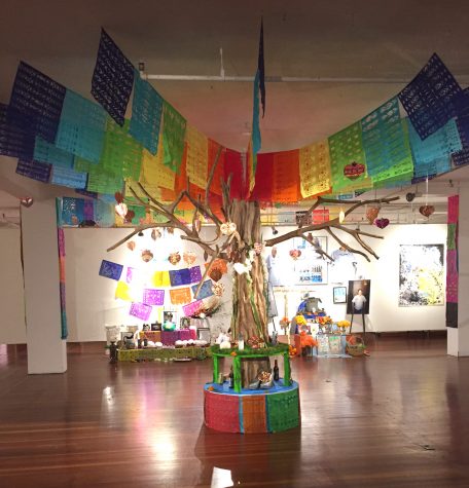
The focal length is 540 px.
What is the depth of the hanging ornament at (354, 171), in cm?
504.7
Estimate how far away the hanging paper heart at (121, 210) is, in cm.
662.5
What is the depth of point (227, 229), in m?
5.46
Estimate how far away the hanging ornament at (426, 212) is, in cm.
849.2
